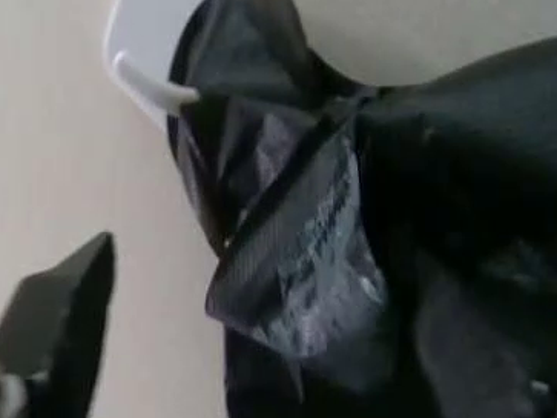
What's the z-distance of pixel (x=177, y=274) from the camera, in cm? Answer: 21.1
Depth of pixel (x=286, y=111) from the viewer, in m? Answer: 0.137
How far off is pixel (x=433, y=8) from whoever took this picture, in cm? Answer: 15.6
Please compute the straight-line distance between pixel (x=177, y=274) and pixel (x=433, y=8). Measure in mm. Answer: 122
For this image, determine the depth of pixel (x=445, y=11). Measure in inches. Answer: 6.1
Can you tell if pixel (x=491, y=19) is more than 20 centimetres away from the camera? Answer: no
